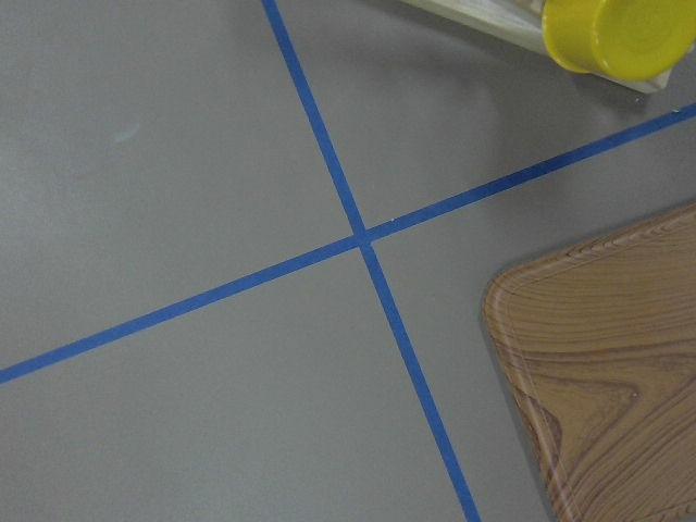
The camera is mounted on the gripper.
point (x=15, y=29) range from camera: 39.1 centimeters
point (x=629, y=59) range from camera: 29.9 centimeters
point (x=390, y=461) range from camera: 38.5 centimeters
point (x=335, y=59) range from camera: 39.1 centimeters
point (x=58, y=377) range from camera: 38.6 centimeters
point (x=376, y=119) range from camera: 39.0 centimeters
